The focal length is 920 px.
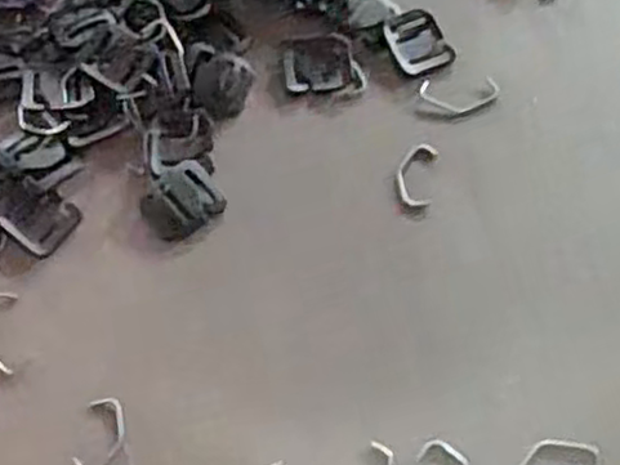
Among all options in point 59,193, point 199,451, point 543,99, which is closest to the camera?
point 199,451

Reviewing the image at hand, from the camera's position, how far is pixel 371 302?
0.410 metres

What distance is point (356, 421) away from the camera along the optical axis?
388mm

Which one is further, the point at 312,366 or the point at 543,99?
the point at 543,99

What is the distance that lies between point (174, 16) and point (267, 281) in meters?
0.145

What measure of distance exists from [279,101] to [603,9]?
177 mm

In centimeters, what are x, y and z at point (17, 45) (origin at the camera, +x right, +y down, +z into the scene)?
(-14.7, -9.4, 44.9)

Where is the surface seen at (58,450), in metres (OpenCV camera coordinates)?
(-0.104, 0.090, 0.374)

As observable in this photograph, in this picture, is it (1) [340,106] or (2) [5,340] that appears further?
(1) [340,106]

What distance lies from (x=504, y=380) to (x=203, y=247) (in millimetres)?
143

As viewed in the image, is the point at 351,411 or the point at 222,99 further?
the point at 222,99

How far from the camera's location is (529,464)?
0.384 meters

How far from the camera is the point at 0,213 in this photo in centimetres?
41.3

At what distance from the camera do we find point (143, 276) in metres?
0.407

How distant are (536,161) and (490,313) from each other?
0.275 feet

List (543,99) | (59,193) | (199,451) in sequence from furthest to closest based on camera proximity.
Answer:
(543,99), (59,193), (199,451)

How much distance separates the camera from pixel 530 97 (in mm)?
463

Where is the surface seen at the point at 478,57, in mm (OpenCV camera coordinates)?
(85, -89, 472)

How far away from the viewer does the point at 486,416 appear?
0.392 meters

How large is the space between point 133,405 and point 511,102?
0.235 m

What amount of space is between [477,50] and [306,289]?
159mm

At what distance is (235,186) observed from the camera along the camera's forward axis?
43.3cm

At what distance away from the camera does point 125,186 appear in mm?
423
